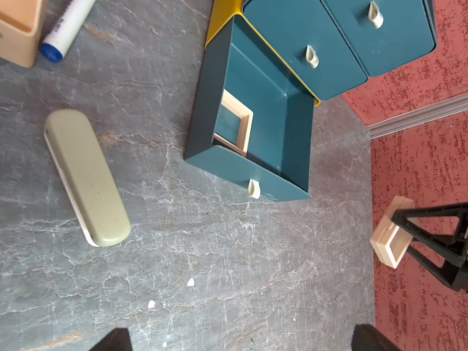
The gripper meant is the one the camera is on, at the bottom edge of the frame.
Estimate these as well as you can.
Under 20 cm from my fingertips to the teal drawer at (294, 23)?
No
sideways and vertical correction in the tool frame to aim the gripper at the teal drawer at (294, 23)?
6.1 cm to the right, 14.1 cm up
